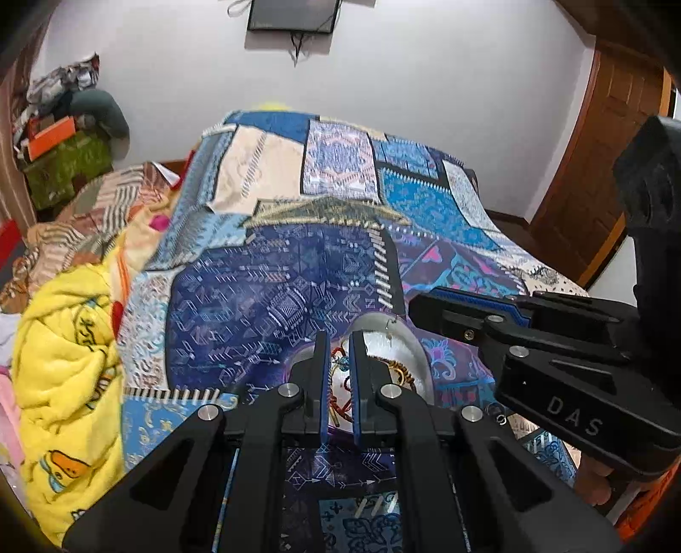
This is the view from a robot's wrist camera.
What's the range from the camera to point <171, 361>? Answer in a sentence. Point <171, 361> is at a depth of 0.17 metres.
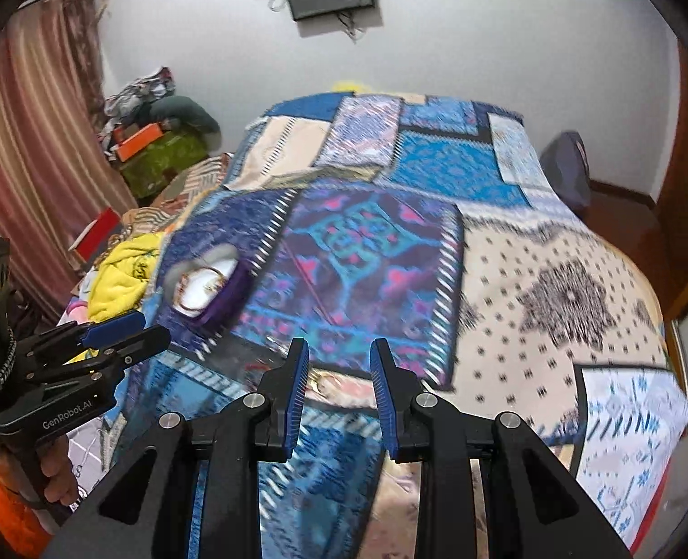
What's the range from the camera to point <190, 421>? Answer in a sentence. Point <190, 421> is at a depth of 0.07 metres.
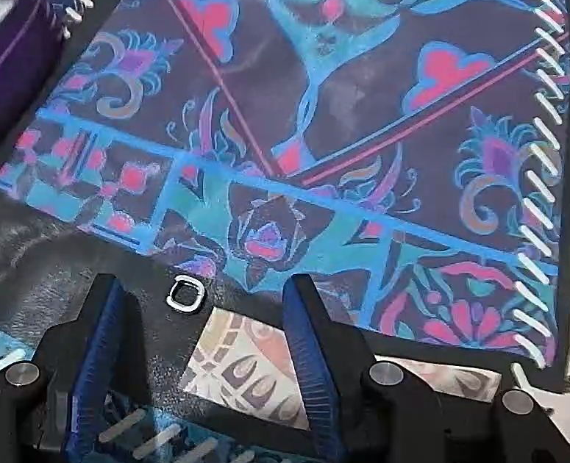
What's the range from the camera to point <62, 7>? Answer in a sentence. Point <62, 7> is at a depth of 0.17 metres.
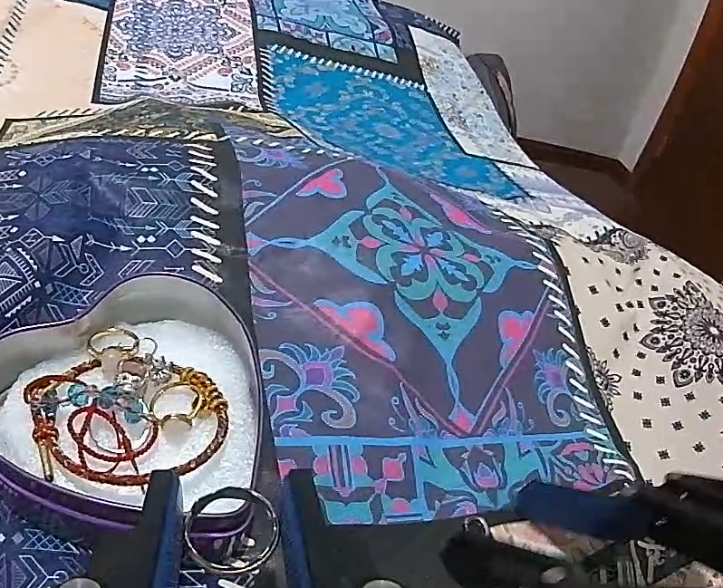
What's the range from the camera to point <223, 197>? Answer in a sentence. Point <223, 197> is at a depth of 0.27 metres.
